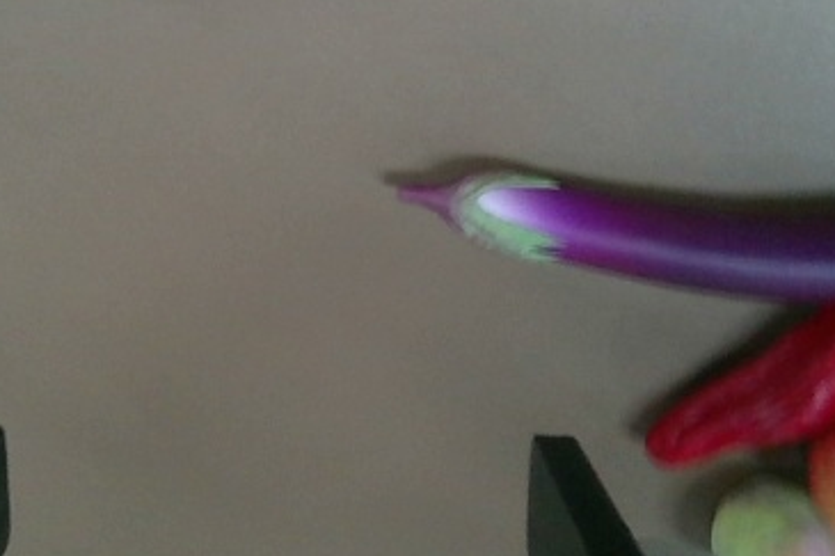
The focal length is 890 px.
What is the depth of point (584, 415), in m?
0.463
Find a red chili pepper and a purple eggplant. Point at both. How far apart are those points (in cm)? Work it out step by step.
Red chili pepper: pixel (808, 380), depth: about 40.6 cm
Purple eggplant: pixel (717, 248), depth: about 38.2 cm
Difference across the image: about 8.4 cm
Depth difference = 40.6 - 38.2 = 2.4 cm
Distance = sqrt(difference across the image^2 + depth difference^2) = sqrt(8.4^2 + 2.4^2) = 8.7 cm
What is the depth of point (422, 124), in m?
0.413
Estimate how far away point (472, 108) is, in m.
0.407
